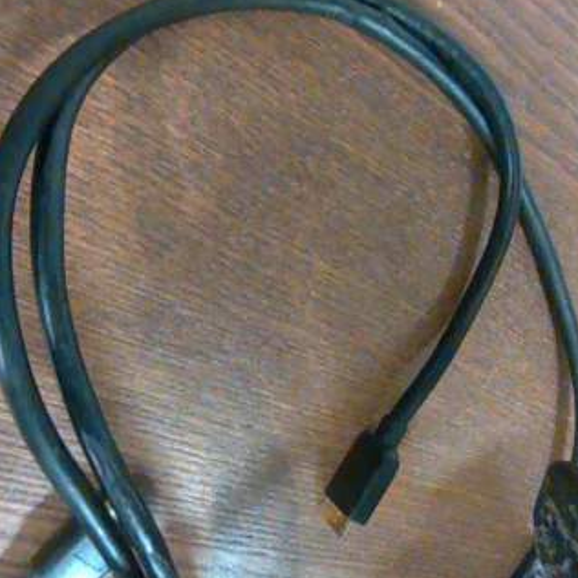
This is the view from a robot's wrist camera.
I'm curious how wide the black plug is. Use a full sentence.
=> Measured across, the black plug comes to 1.4 centimetres.
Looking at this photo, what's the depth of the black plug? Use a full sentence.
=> The scene depth at the black plug is 16.5 centimetres.
